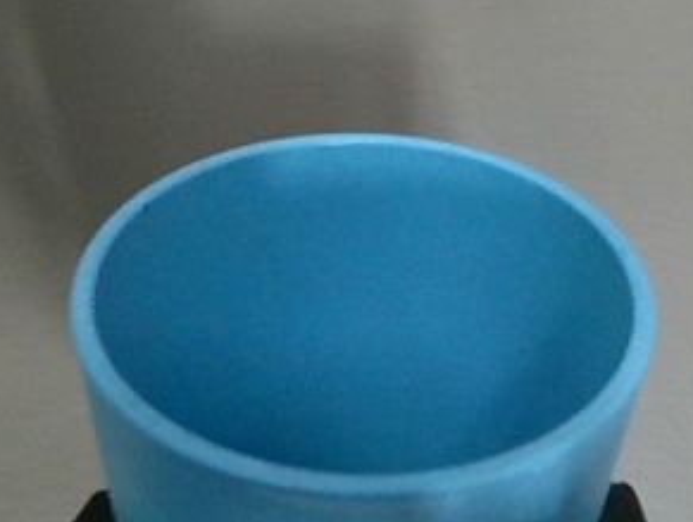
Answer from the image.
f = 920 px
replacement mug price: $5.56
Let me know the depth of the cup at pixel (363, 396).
7 inches
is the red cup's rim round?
the cup is actually blue, but yes, its rim is round.
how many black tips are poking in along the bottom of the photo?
there are two black tips, one on each side.
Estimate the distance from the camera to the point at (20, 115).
8 inches
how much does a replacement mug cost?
a replacement mug costs $5.56.
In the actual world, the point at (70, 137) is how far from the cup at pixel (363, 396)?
3 inches
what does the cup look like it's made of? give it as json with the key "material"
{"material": "plastic or ceramic"}
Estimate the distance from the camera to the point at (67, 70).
8 inches
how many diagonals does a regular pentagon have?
a regular pentagon has five diagonals.
